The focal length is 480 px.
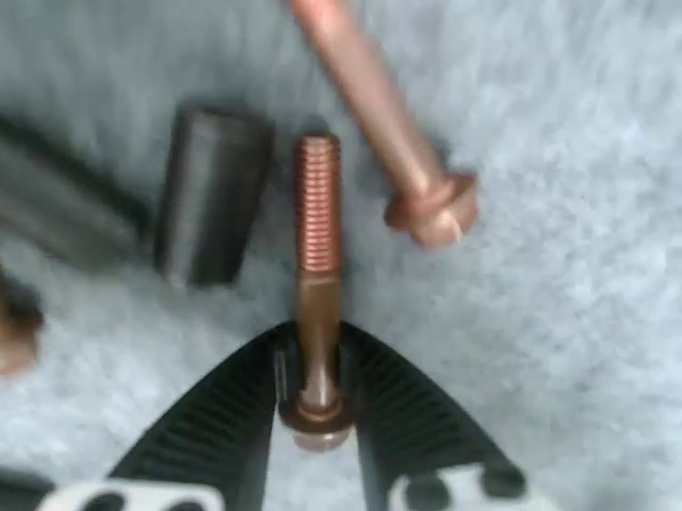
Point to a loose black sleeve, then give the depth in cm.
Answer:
[210,196], 8.9 cm

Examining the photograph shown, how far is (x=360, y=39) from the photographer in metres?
0.09

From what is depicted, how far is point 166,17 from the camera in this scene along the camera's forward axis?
89 millimetres

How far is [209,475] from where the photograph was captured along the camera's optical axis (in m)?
0.08

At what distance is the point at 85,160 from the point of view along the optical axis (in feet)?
0.33

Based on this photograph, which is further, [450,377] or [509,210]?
[450,377]

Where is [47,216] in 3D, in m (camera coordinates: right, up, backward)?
(-0.054, 0.007, -0.090)

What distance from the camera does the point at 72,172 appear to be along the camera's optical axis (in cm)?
9.3

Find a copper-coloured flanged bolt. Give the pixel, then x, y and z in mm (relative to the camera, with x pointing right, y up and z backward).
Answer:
(317, 245), at (-5, 2, -102)

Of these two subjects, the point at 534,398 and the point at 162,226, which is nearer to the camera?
the point at 162,226

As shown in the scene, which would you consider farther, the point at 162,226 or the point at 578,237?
the point at 578,237

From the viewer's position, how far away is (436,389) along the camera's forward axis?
0.327ft

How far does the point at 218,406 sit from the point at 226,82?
0.212 ft

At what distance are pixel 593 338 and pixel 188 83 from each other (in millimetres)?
125

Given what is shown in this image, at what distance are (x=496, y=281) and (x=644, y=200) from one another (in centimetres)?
3.9

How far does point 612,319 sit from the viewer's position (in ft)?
0.44

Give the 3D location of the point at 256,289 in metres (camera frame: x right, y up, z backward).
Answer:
(-0.021, -0.008, -0.120)

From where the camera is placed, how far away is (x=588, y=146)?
107mm

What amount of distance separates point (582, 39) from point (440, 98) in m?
0.03
